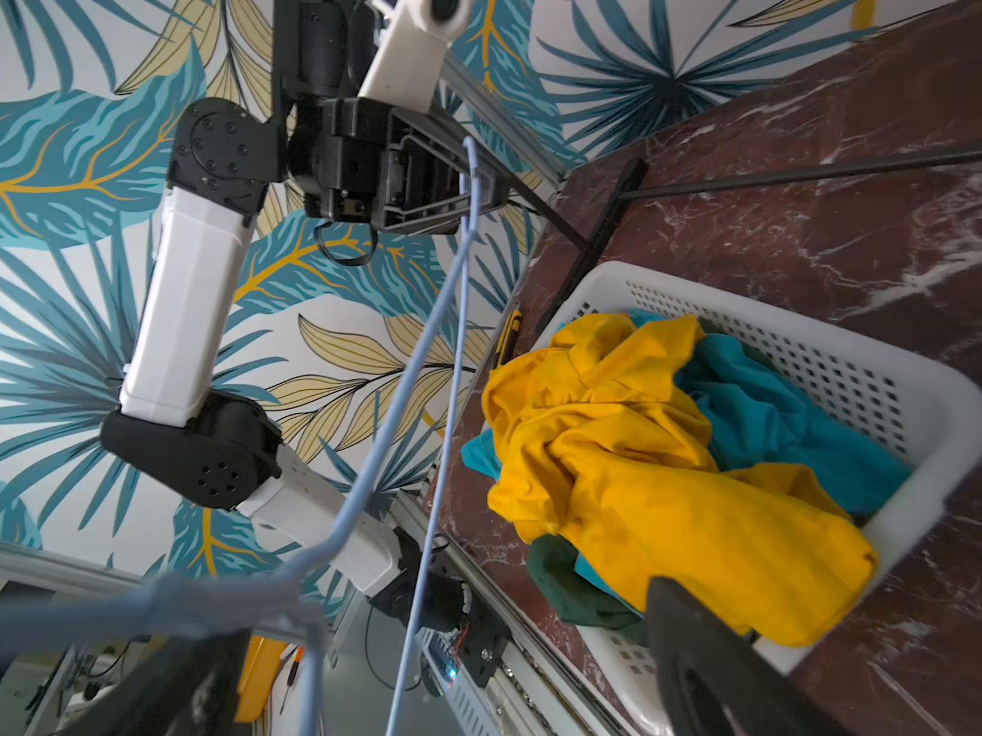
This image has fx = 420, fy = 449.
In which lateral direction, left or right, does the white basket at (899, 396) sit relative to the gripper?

right

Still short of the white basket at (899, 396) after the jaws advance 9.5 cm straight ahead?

Yes.

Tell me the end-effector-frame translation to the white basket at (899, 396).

Right 27.3 cm, down 4.1 cm and forward 15.7 cm.

